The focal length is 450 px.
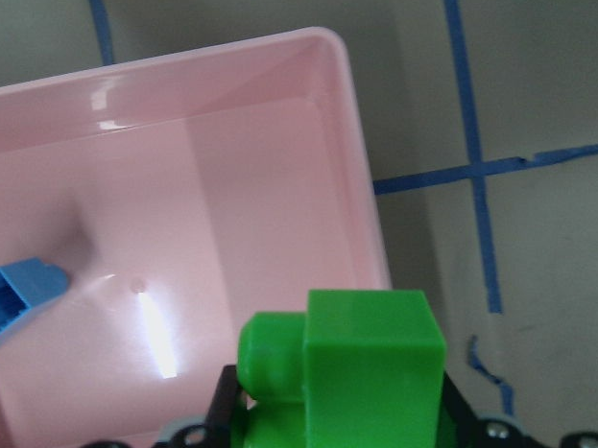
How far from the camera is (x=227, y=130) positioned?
1.027ft

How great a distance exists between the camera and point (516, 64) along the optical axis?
30.8cm

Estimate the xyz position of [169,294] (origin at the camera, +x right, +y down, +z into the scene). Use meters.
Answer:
(-0.094, 0.051, 0.323)

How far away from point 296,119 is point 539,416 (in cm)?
28.2

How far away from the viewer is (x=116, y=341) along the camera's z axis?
1.069 feet

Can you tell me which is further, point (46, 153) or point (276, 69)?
point (46, 153)

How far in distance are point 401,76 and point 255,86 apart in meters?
0.106

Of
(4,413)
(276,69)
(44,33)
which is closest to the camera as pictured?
(276,69)

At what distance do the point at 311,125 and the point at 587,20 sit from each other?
0.668 feet

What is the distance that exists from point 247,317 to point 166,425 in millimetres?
102

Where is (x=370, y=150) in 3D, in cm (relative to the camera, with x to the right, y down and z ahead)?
(5.0, -5.2, 31.3)

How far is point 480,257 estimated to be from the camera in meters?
0.320

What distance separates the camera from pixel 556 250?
31.9 cm

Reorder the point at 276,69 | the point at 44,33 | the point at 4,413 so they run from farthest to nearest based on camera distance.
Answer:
the point at 4,413
the point at 44,33
the point at 276,69

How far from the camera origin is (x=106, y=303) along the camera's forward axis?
32.4 cm

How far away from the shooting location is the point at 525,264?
1.050 ft

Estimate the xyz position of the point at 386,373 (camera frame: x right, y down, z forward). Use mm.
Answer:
(24, 41, 123)

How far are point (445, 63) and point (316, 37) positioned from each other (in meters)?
0.137

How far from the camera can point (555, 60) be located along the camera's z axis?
308mm

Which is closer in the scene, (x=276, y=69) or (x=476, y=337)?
(x=276, y=69)

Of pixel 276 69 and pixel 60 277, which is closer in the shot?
pixel 276 69

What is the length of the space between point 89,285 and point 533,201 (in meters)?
0.323

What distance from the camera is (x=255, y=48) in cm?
21.4
